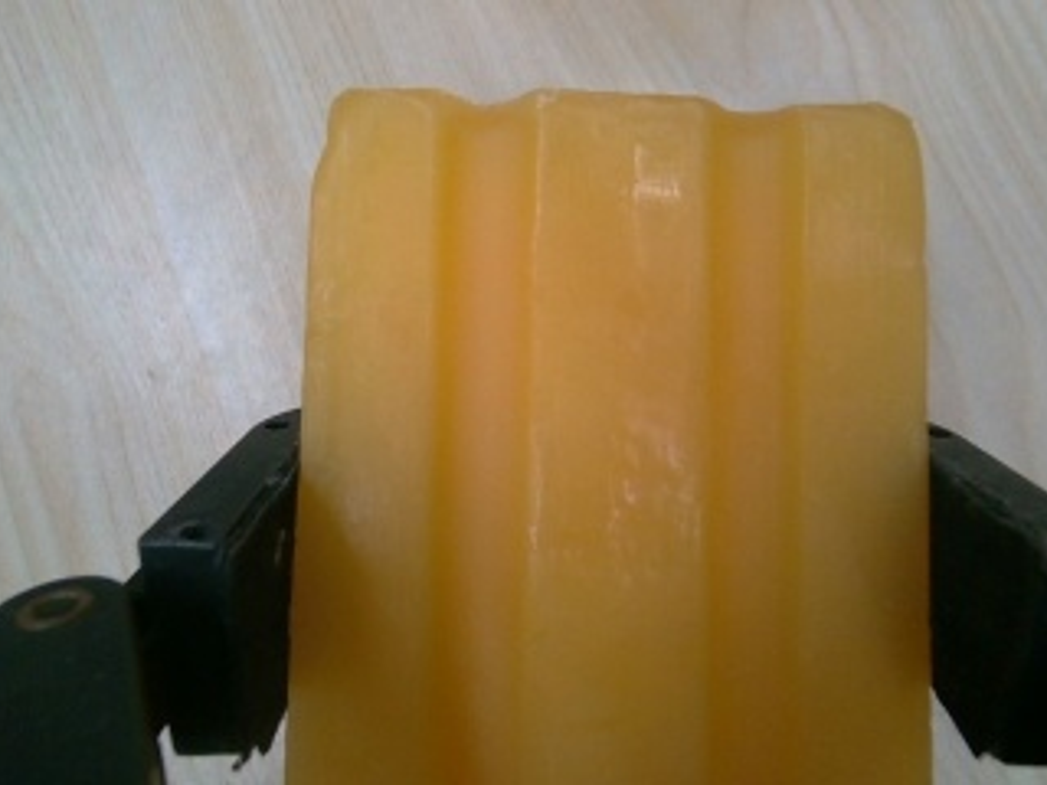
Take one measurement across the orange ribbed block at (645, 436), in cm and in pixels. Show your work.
True size ~ 6.6 cm
Opposite edges: (302, 436), (924, 436)
Size in pixels = 924 - 302 = 622 px
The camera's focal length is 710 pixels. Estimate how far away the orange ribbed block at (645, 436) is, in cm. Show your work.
Distance from the camera = focal length * true size / size in pixels = 710 * 6.6 / 622 = 7.5 cm
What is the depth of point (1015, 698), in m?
0.066
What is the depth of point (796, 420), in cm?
7.2
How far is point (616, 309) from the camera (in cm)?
7.1
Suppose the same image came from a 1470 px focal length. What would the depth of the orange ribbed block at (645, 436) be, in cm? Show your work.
Distance from the camera = focal length * true size / size in pixels = 1470 * 6.6 / 622 = 15.6 cm
